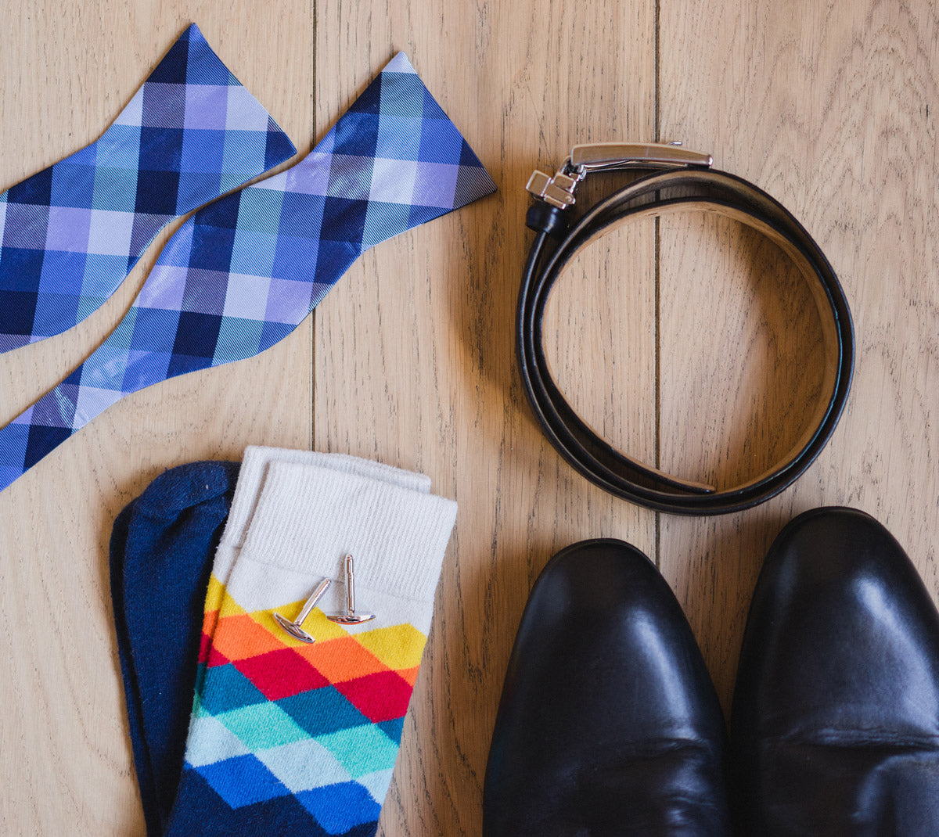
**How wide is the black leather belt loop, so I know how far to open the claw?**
12.4 centimeters.

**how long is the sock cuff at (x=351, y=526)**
8.2 centimeters.

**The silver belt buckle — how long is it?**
7.1 centimeters.

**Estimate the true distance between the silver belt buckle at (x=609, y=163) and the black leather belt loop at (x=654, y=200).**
3.4 centimeters.

